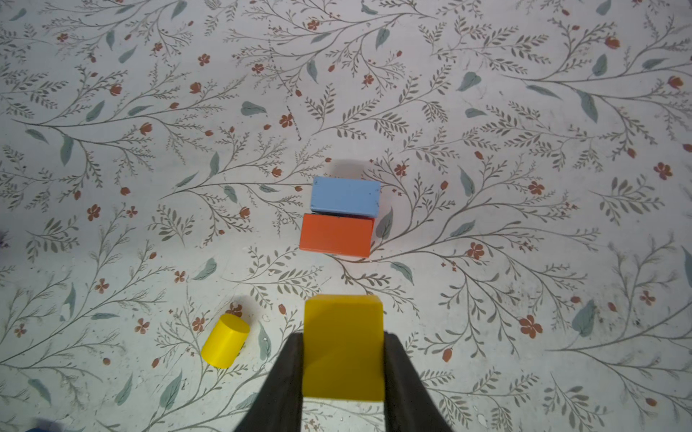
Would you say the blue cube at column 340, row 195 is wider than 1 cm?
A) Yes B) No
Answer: A
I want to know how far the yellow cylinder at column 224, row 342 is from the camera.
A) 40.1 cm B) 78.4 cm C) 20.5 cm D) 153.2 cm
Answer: C
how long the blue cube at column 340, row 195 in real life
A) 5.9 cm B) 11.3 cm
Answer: A
